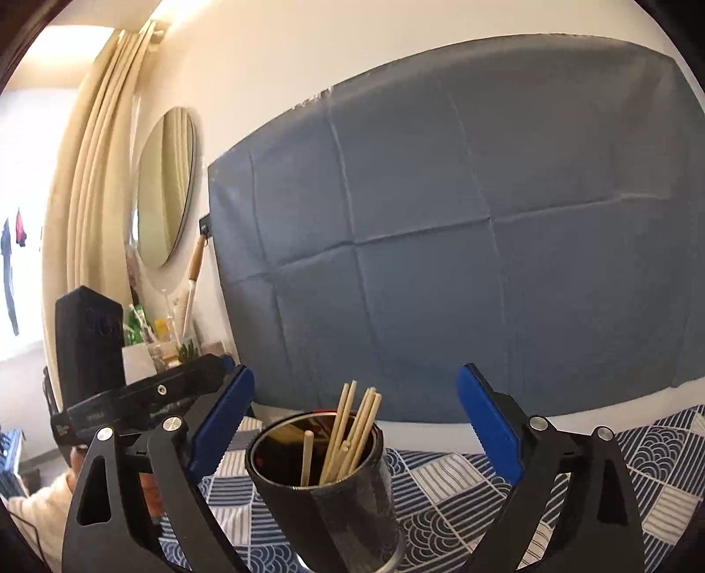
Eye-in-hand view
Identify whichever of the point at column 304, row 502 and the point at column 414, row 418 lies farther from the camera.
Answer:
point at column 414, row 418
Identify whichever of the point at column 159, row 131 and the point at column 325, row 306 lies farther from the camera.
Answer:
point at column 159, row 131
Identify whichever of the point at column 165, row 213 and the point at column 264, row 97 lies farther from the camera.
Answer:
point at column 165, row 213
